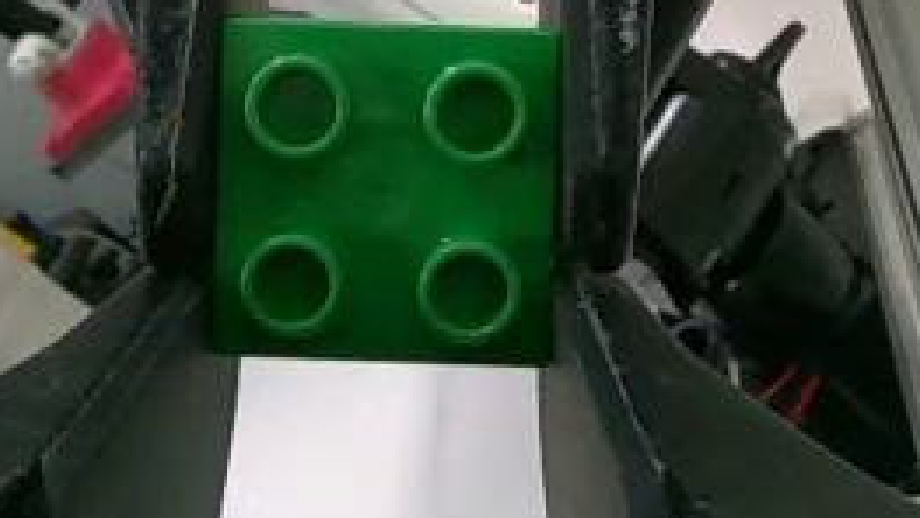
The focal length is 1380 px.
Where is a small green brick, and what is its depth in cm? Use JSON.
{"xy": [390, 148], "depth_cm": 13.0}
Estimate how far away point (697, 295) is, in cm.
50.5
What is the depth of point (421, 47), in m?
0.132
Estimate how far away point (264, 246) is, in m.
0.126
